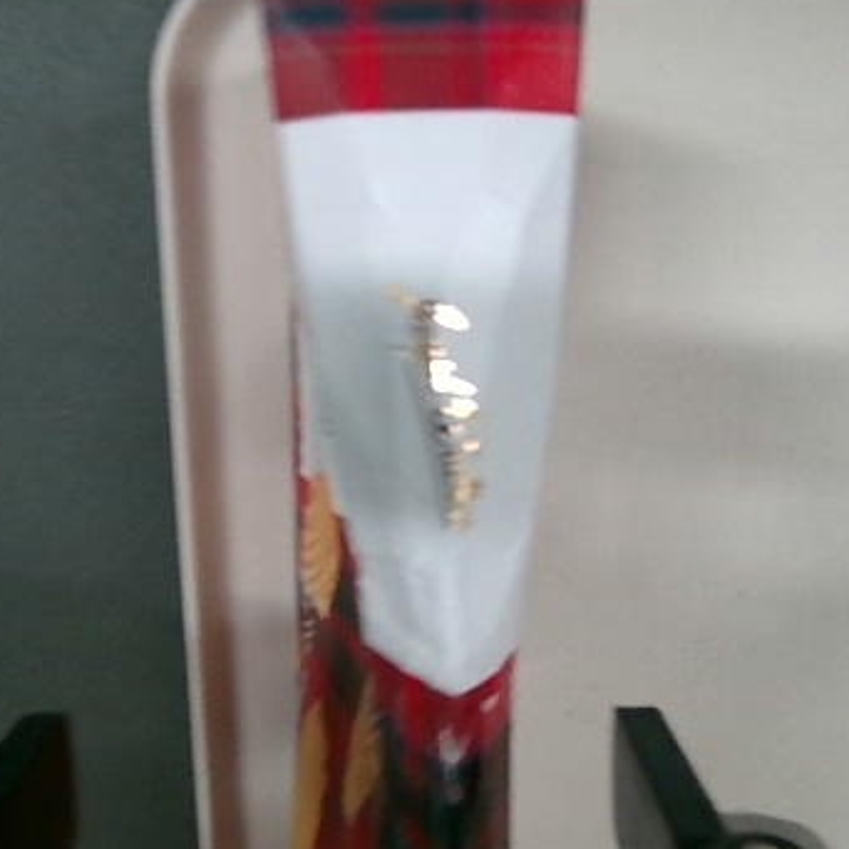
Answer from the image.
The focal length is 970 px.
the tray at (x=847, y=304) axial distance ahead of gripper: 80 millimetres
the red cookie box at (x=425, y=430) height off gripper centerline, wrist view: up by 58 millimetres
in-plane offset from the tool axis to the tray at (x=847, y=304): right by 119 millimetres, up by 67 millimetres
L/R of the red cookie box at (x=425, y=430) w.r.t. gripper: right
